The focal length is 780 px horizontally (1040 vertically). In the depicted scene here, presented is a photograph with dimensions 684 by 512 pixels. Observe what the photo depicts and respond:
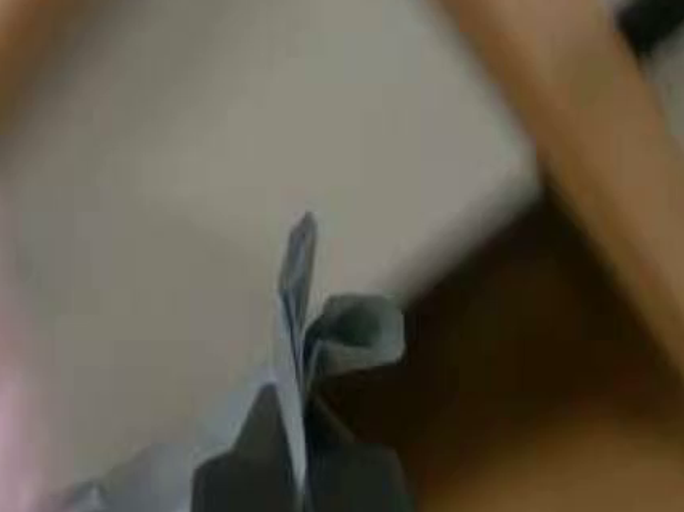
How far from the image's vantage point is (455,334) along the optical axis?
60.6 cm

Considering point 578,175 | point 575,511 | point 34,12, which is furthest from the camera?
point 575,511

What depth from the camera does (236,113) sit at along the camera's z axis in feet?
0.956

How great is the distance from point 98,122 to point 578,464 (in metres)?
0.339

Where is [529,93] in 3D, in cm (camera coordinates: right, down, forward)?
(6.6, -4.4, 30.1)

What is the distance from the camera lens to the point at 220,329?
353mm

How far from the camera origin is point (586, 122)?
352 mm

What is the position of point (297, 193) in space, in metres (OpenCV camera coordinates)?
(-0.019, -0.019, 0.316)

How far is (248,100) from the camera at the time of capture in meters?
0.289

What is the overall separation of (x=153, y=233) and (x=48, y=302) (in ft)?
0.191

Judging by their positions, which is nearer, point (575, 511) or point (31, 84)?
point (31, 84)

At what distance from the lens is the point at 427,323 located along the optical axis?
632 millimetres

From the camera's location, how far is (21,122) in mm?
279

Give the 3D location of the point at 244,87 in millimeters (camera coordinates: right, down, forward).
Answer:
(-36, -46, 286)

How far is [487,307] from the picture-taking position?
597mm

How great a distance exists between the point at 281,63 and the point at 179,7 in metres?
0.040

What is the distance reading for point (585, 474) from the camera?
486mm

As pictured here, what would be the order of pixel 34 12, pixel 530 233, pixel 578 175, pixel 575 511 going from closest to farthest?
pixel 34 12, pixel 578 175, pixel 575 511, pixel 530 233

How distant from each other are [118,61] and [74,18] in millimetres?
19

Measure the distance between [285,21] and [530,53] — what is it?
95 mm

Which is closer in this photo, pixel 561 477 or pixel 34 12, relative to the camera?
pixel 34 12

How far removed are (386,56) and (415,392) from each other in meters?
0.347

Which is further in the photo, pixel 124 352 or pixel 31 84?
pixel 124 352
